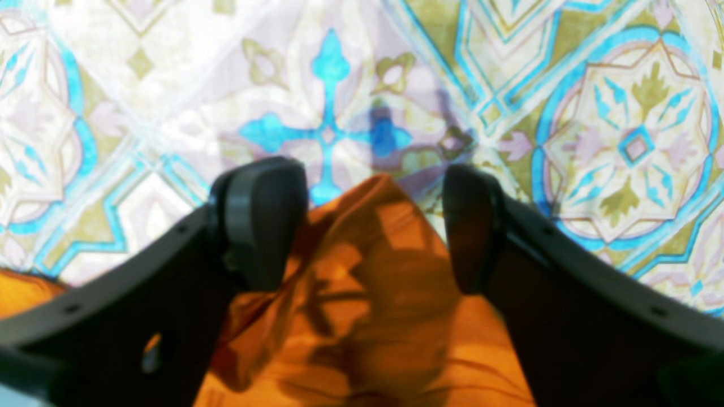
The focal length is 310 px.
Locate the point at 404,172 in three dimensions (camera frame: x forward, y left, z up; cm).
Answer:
(11.6, -1.6, 1.2)

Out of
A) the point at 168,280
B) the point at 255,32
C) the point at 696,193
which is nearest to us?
the point at 168,280

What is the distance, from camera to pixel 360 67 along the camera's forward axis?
10.4cm

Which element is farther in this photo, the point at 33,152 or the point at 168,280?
the point at 33,152

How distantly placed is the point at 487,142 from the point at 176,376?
0.119 meters

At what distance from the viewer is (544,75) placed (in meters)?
0.110

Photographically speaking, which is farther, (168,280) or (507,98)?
(507,98)

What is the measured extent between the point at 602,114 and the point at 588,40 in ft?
0.090

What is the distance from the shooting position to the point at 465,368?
0.124 m

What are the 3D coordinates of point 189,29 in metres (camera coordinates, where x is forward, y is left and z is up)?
(0.097, 0.054, 0.055)

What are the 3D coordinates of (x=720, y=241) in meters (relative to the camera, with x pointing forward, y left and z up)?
(0.139, -0.166, -0.017)

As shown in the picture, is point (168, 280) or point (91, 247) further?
point (91, 247)

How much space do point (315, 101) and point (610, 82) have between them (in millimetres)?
108

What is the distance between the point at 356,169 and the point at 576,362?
8.3 cm

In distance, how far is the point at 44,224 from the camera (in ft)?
0.361

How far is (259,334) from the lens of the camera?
0.114m

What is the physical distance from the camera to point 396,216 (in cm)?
11.0

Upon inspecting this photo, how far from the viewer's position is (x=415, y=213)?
11.0 cm

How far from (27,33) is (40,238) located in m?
0.069

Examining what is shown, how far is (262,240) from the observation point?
8.3 centimetres

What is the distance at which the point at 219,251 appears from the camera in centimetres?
8.0

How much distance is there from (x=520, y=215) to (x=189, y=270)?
0.083 meters

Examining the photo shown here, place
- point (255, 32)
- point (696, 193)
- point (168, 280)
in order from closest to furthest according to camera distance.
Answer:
1. point (168, 280)
2. point (255, 32)
3. point (696, 193)
